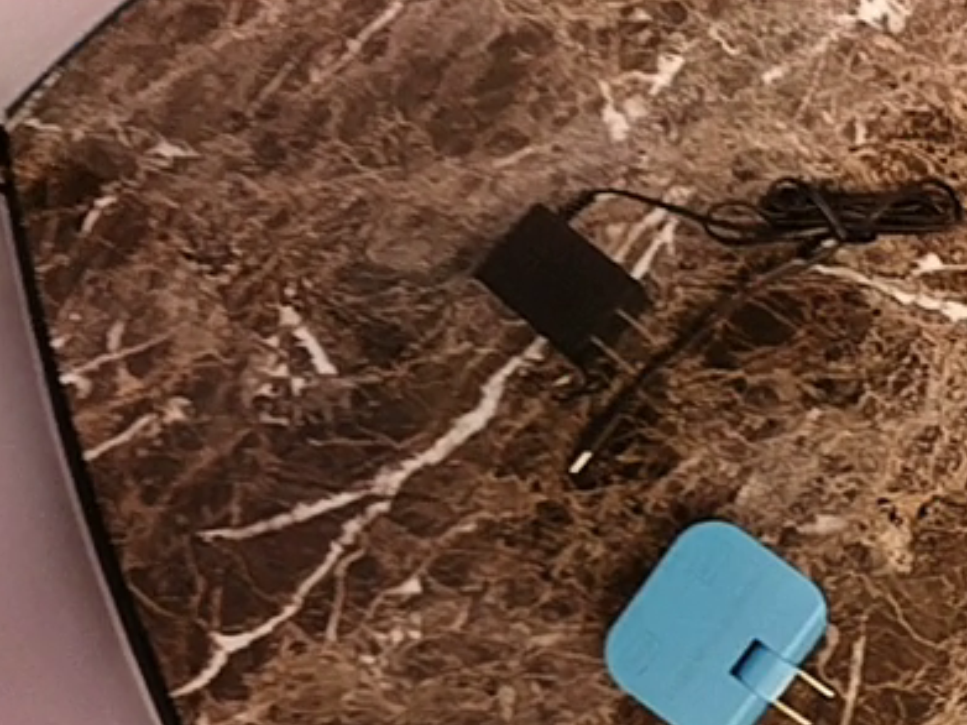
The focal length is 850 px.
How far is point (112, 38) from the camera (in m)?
0.375
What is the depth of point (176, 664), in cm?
33.5
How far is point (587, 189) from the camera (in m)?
0.303
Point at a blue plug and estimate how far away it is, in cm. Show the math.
Location: (706, 644)
Edge pixels: (644, 581), (788, 687)
Apparent size = √((788 - 644)² + (687 - 581)²) = 179 px
Physical size ≈ 5.9 cm
Distance = focal length · physical size / apparent size = 850 · 5.9 / 179 = 28.0 cm
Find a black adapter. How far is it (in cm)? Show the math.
Location: (552, 278)
Edge pixels: (529, 324), (596, 248)
Apparent size = √((596 - 529)² + (324 - 248)²) = 101 px
Physical size ≈ 3.4 cm
Distance = focal length · physical size / apparent size = 850 · 3.4 / 101 = 28.6 cm
